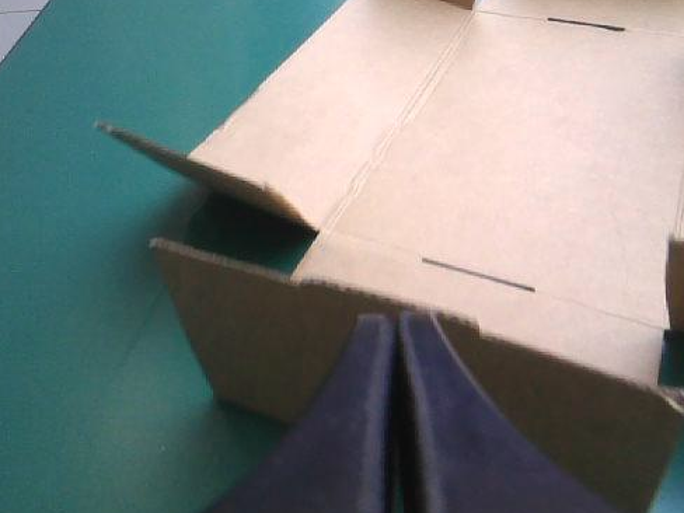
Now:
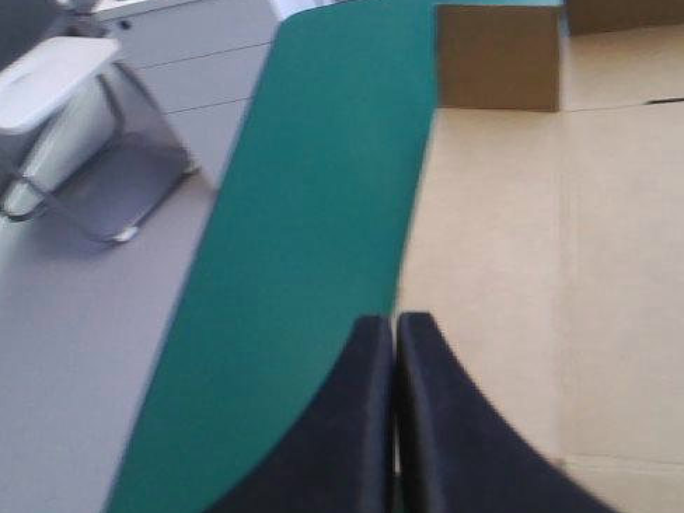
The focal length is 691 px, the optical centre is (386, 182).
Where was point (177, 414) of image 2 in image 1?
out of view
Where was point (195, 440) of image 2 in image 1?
out of view
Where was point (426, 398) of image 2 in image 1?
on the gripper
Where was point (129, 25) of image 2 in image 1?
out of view
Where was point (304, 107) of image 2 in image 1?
[101, 30]
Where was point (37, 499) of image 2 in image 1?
out of view
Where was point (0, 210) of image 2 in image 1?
out of view
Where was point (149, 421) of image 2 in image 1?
out of view
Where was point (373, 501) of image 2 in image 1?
on the gripper
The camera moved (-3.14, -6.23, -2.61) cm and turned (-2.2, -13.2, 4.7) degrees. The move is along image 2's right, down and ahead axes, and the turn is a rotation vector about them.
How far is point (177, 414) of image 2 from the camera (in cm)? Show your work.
In image 1: out of view, so can't triangulate
Depth by eye: about 41.1 cm
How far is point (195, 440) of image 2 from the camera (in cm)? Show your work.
In image 1: out of view, so can't triangulate
Depth by eye: about 39.4 cm
